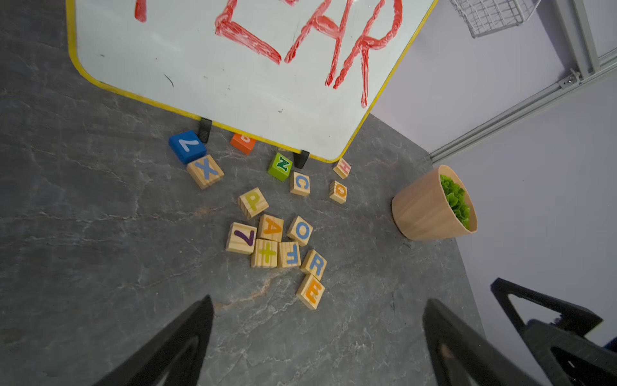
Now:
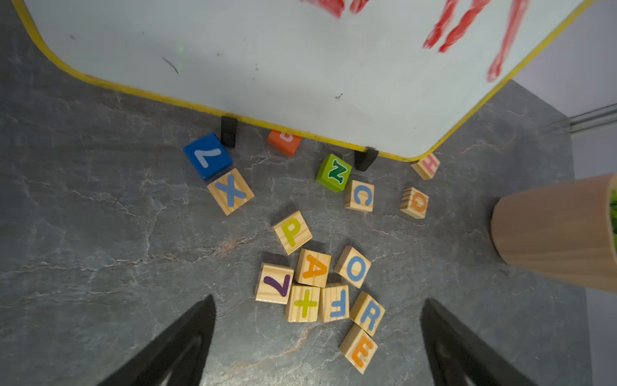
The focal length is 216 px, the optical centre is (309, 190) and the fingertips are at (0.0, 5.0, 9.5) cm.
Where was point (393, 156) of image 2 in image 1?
[319, 158]
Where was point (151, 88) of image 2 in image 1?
[148, 96]
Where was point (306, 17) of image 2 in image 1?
[260, 62]
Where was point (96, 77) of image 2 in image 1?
[107, 83]
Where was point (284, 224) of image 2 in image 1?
[247, 195]
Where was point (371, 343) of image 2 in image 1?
[319, 285]
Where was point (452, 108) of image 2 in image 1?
[348, 124]
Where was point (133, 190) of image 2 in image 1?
[125, 165]
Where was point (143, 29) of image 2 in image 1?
[156, 56]
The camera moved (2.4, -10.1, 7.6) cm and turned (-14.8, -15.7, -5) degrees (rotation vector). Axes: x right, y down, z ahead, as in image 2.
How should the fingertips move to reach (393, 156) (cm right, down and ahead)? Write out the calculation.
Match in image 1: (319, 158)
Lens distortion: small
With the camera's turn undone = (319, 158) rotated by (14.8, 15.7, 5) degrees = (390, 97)
Disparity in y = 97 − 156 = -59 px
Pixels from centre = 97 − 190 = -93 px
Depth = (focal length × move down − pixels from centre × move ahead) ÷ disparity = (216 × (-10.1) − (-93) × 7.6) ÷ (-59) = (-2181.6 − (-706.8)) ÷ (-59) = -1474.8 ÷ (-59) = 25.0 cm
Right of the camera ≈ 9.6 cm
Down from the camera ≈ -3.6 cm
Offset = (right, down, depth) − fingertips = (9.6, -3.6, 25.0) − (0.0, 5.0, 9.5) = (9.6, -8.6, 15.5) cm
Between the fingers? no
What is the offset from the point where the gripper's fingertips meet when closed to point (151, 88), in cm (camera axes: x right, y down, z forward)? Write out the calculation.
Match in image 1: (148, 96)
Lens distortion: small
With the camera's turn undone = (148, 96) rotated by (14.8, 15.7, 5) degrees = (220, 29)
Disparity in x = 220 − 151 = 69 px
Pixels from centre = 220 − 309 = -89 px
Depth = (focal length × move right − pixels from centre × move ahead) ÷ disparity = (216 × 2.4 − (-89) × 7.6) ÷ 69 = (518.4 − (-676.4)) ÷ 69 = 1194.8 ÷ 69 = 17.3 cm
Right of the camera ≈ -12.7 cm
Down from the camera ≈ -7.6 cm
Offset = (right, down, depth) − fingertips = (-12.7, -7.6, 17.3) − (0.0, 5.0, 9.5) = (-12.7, -12.6, 7.8) cm
Between the fingers? no
